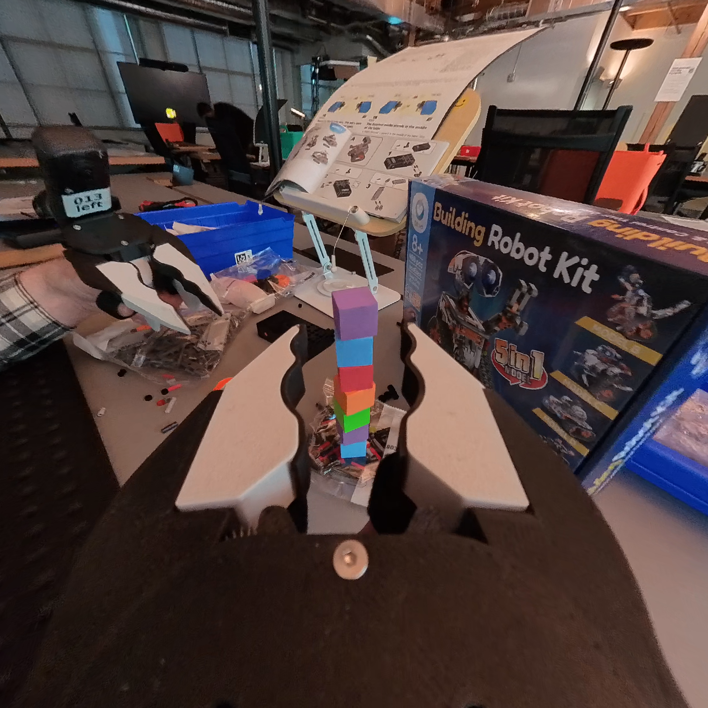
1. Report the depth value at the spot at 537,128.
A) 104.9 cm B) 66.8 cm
A
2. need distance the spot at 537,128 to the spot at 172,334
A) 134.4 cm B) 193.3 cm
A
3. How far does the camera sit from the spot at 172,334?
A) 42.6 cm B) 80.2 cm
A
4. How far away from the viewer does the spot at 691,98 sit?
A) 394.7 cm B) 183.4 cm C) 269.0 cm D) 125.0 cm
C
